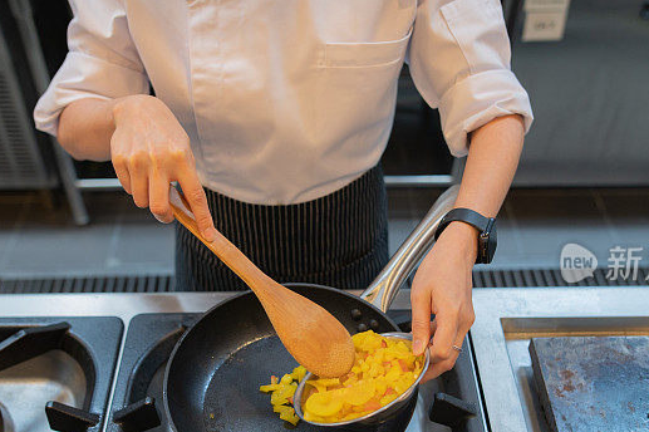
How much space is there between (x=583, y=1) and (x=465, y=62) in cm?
149

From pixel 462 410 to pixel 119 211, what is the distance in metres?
2.30

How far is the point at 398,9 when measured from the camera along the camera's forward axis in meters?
1.12

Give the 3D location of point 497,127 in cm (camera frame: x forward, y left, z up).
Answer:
(108, -28, 14)

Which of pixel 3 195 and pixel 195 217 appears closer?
pixel 195 217

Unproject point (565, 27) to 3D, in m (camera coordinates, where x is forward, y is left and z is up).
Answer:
(2.39, -0.85, 0.66)

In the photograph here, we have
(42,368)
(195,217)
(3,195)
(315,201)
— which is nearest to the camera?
(195,217)

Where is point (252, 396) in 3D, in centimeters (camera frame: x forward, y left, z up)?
(93, 10, -25)

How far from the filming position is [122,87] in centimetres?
113

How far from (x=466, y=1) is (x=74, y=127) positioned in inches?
25.6

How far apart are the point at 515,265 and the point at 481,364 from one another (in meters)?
1.65

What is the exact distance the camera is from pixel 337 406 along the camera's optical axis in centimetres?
85

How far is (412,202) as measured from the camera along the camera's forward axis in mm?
2883

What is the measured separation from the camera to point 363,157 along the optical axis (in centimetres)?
123

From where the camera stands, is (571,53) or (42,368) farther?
(571,53)

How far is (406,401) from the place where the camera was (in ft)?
2.66

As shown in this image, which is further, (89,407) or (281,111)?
(281,111)

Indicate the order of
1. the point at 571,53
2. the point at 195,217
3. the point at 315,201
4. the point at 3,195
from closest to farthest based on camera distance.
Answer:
the point at 195,217 → the point at 315,201 → the point at 571,53 → the point at 3,195

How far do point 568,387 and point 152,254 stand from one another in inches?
79.8

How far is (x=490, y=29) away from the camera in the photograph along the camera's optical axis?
1.09 meters

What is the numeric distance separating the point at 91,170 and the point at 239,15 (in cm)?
187

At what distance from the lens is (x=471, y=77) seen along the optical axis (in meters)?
1.10

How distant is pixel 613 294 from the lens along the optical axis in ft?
3.64
